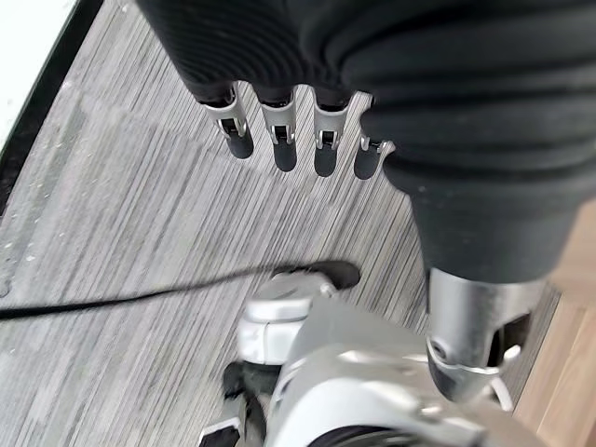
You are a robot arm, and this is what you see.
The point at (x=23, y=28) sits 50.4cm from the camera.
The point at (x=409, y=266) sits 60.8cm from the camera.
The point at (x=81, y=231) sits 58.9cm from the camera.
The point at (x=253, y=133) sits 60.9cm from the camera.
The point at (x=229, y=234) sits 60.0cm from the camera.
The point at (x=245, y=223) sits 60.2cm from the camera.
